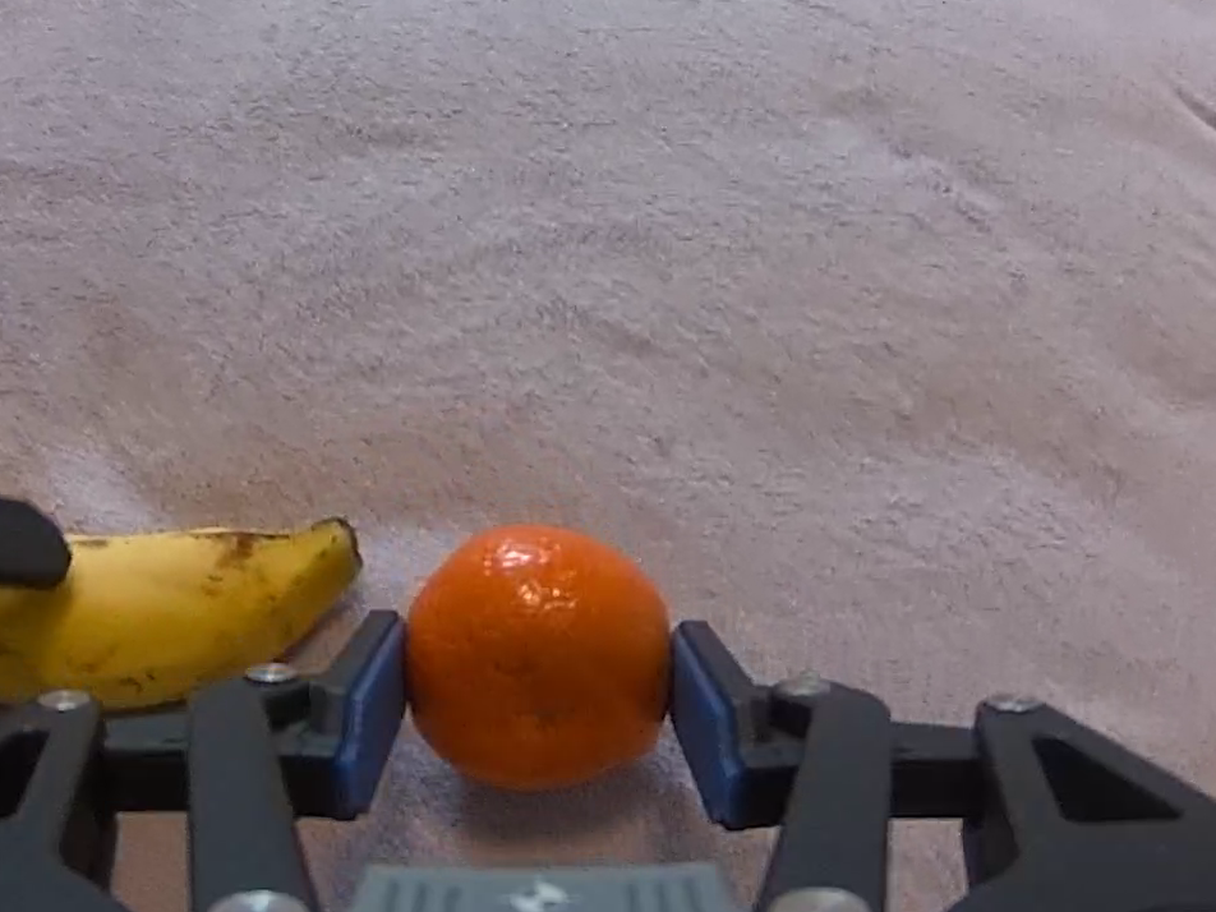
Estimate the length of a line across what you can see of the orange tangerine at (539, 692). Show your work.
True size ~ 3.8 cm
Endpoints: (539, 525), (539, 792)
Apparent size = 792 - 525 = 267 px
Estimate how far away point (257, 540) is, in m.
0.177
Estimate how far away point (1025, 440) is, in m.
0.215
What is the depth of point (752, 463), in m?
0.210
